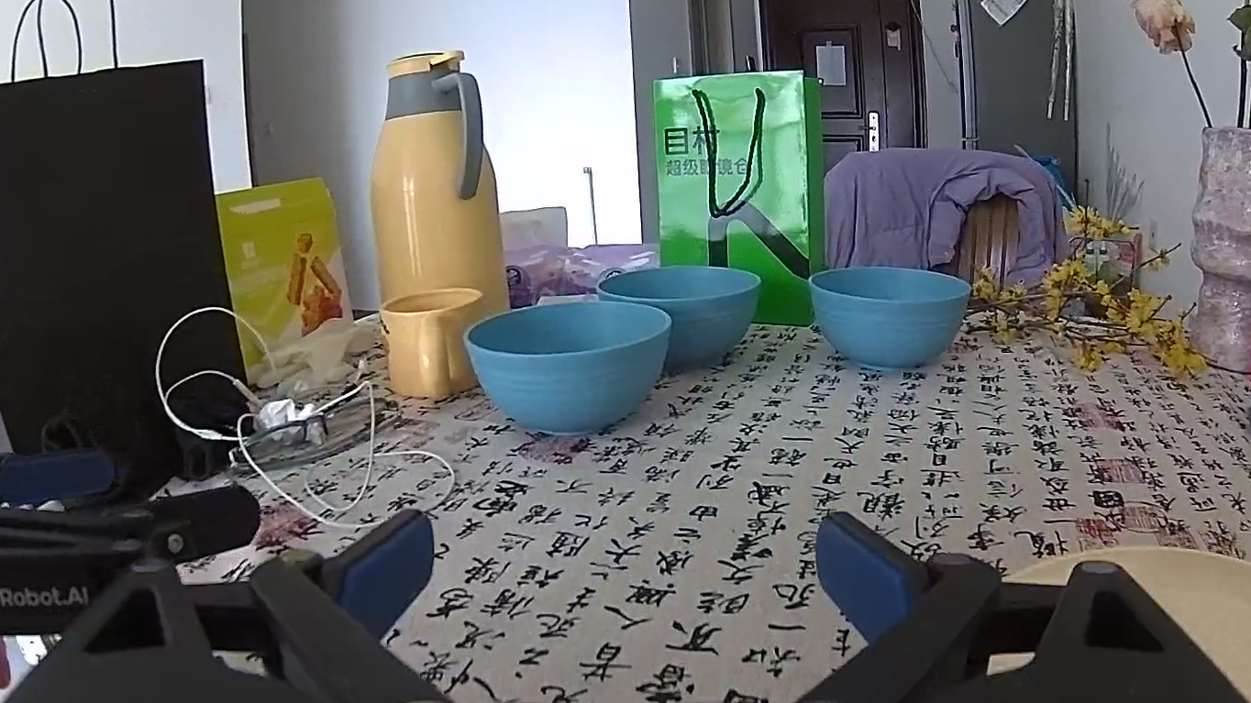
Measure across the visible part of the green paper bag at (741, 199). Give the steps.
True span ≈ 18.0 cm
Edges: (659, 202), (822, 197)
Span in the image = sqrt((822 - 659)^2 + (202 - 197)^2) = 163 px
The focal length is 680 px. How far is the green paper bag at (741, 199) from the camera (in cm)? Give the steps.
Distance = focal length * true span / span in the image = 680 * 18.0 / 163 = 75.1 cm
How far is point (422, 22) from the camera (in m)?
3.215
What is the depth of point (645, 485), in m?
0.410
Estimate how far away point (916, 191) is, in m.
1.250
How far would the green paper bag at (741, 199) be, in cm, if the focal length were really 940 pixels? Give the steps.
Distance = focal length * true span / span in the image = 940 * 18.0 / 163 = 103.8 cm
